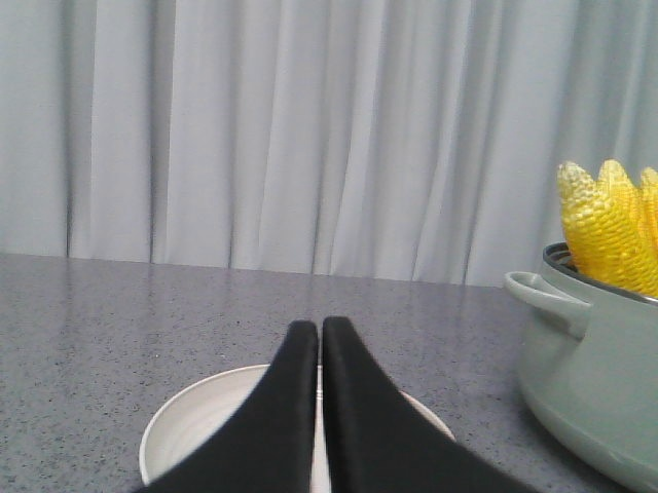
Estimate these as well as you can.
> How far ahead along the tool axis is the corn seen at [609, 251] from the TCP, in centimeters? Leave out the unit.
20.2
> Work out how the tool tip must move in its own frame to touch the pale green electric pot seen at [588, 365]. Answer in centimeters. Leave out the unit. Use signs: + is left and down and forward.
(-17.5, 13.2, 17.0)
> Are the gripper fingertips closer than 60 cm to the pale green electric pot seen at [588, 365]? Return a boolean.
true
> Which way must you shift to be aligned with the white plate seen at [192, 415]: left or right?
left
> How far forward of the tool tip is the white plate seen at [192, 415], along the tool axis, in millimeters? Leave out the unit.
171
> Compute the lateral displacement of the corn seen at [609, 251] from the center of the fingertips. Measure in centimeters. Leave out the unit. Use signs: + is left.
-19.2
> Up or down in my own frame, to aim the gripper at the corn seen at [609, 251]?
down
